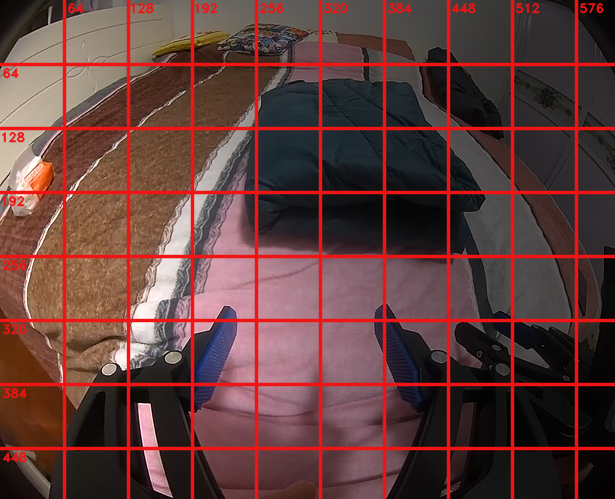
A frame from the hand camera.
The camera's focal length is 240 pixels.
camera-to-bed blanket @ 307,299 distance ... 23 cm
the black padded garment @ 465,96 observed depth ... 73 cm
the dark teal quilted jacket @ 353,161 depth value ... 19 cm
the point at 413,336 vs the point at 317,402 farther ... the point at 317,402
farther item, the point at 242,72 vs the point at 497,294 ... the point at 242,72
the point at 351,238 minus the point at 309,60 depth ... -65 cm
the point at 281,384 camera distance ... 19 cm
